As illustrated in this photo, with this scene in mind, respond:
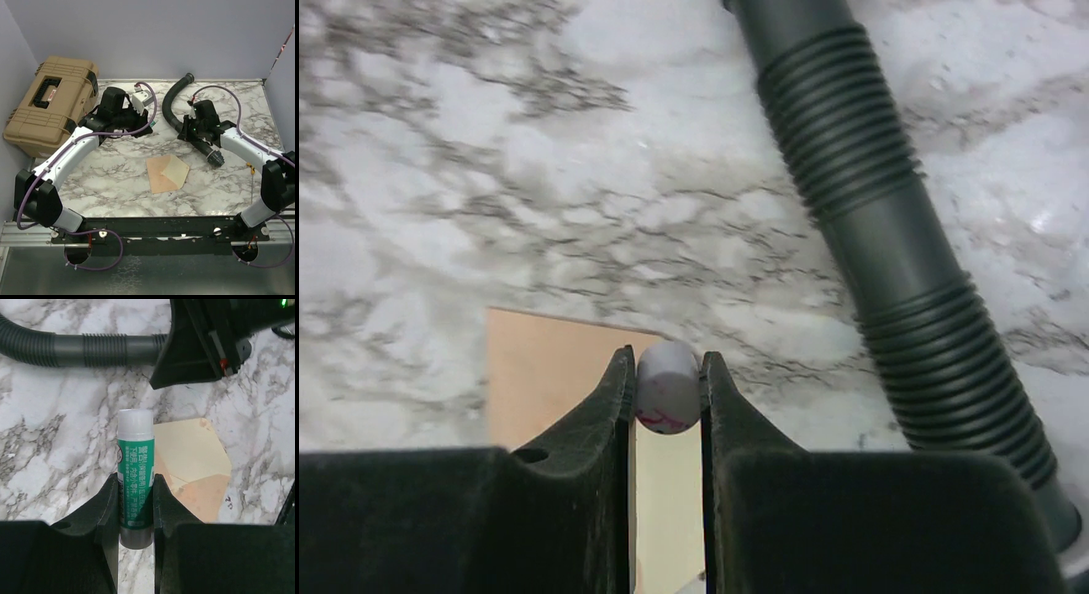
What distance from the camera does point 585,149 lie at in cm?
25.4

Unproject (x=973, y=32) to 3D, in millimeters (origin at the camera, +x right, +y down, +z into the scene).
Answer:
(113, -109, 195)

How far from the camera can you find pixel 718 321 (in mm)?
248

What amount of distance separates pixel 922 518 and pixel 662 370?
10.5 cm

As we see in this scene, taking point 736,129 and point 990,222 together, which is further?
point 736,129

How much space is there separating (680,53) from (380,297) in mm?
246

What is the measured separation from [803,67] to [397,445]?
34.7 cm

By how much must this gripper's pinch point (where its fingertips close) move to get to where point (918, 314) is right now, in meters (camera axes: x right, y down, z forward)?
(0.083, -0.014, 0.018)

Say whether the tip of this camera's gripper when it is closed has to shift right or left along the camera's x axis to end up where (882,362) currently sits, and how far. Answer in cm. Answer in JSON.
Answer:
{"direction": "right", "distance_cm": 7.5}

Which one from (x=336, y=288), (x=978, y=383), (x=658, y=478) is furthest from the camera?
(x=336, y=288)

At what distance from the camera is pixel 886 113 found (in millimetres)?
170

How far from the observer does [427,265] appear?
0.979ft

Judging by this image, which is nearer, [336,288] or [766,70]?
[766,70]

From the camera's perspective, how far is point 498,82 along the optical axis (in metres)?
0.26

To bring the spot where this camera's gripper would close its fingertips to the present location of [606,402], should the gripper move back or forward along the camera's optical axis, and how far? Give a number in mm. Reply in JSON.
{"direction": "back", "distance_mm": 47}

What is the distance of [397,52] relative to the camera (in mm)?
280

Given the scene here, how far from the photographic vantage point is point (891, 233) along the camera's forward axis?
0.554 ft

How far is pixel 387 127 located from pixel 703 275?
0.22 m

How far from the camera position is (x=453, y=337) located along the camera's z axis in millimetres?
302

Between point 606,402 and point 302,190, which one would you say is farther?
point 302,190

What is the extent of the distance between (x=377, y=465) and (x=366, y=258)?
342 millimetres

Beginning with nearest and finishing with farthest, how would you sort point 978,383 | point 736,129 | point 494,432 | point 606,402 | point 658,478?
point 606,402, point 978,383, point 736,129, point 658,478, point 494,432

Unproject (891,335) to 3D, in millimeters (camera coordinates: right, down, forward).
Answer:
(70, 13, 174)

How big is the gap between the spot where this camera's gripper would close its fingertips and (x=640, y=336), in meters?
0.11

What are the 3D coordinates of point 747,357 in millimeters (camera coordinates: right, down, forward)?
(25, 29, 246)

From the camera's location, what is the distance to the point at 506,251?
0.915 feet

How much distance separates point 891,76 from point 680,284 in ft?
0.44
